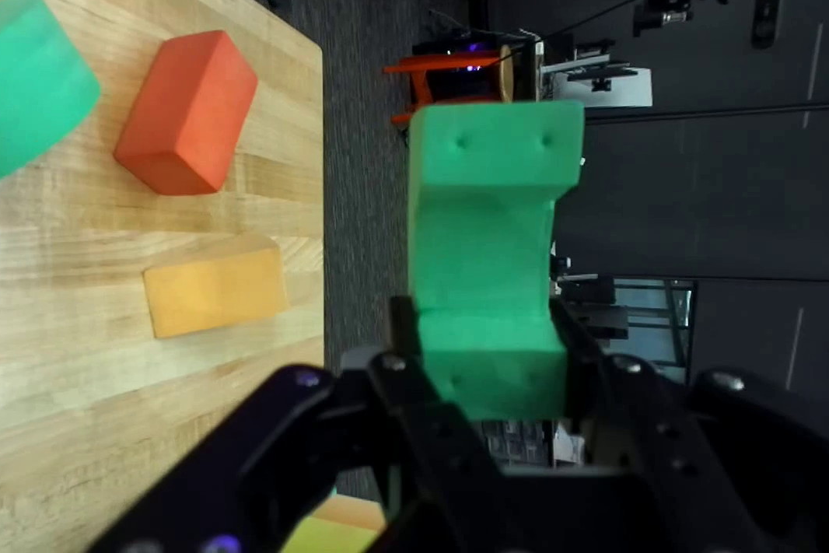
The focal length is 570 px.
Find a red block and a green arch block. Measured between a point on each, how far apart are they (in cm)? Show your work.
Red block: pixel (187, 113), depth ≈ 25.8 cm
Green arch block: pixel (491, 250), depth ≈ 15.1 cm
Gap across the image ≈ 13.3 cm
Depth gap = 25.8 − 15.1 = 10.7 cm
Total distance = √(gap across the image² + depth gap²) = √(13.3² + 10.7²) = 17.1 cm
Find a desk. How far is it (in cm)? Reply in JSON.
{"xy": [32, 428], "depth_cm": 23.1}
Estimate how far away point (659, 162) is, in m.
4.389
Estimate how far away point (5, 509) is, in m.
0.222
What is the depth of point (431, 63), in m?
3.175
